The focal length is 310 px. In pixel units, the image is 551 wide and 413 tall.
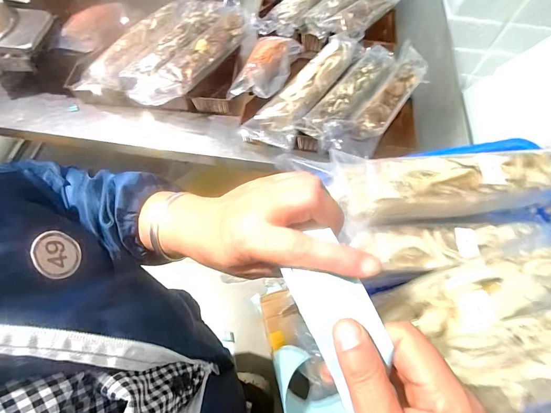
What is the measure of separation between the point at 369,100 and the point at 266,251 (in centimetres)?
68.4

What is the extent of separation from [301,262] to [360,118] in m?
0.63

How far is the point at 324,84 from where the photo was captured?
80.8cm

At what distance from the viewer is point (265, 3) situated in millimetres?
1060

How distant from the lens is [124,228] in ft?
0.95

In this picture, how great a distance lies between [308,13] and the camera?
3.132 ft

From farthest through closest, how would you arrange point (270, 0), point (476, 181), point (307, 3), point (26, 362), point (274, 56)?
point (270, 0) > point (307, 3) > point (274, 56) > point (476, 181) > point (26, 362)

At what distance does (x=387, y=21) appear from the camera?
100.7 cm

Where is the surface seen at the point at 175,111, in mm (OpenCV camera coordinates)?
(-291, -274, 898)

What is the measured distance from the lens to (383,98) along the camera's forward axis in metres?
0.78

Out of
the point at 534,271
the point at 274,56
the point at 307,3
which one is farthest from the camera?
the point at 307,3

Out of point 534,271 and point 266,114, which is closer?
point 534,271

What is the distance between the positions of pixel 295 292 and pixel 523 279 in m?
0.32

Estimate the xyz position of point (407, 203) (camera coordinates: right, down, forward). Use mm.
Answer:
(162, -4, 381)

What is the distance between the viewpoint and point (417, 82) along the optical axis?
858 mm

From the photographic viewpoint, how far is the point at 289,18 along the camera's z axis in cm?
95.6

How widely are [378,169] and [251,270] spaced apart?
22.4cm

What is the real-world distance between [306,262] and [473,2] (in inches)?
57.05

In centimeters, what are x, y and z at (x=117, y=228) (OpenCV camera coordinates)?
(-14.6, 2.0, 28.7)

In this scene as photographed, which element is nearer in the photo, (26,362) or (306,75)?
(26,362)

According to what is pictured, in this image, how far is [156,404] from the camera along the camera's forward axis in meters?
0.19

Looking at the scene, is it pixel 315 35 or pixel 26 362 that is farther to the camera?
pixel 315 35

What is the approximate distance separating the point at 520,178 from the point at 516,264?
0.12 meters
